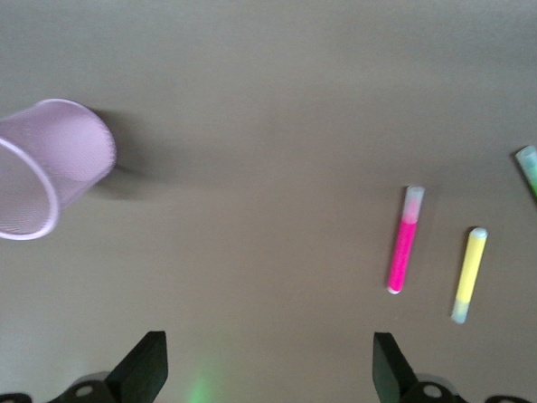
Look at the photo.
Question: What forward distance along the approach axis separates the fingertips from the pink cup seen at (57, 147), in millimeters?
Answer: About 111 millimeters.

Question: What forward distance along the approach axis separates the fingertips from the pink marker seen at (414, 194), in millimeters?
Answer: About 180 millimeters.

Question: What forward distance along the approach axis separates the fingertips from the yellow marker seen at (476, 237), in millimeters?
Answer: About 196 millimeters.

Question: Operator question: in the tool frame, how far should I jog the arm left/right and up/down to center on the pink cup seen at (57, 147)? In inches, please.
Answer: The gripper should go 6.7 inches left and 4.3 inches up.

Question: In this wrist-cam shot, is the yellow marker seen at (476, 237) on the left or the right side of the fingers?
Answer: Right.

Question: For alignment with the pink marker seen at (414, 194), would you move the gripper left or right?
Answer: Right, judging by the image.

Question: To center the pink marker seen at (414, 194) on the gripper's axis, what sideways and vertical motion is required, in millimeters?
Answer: Shift 128 millimeters right and 73 millimeters up.

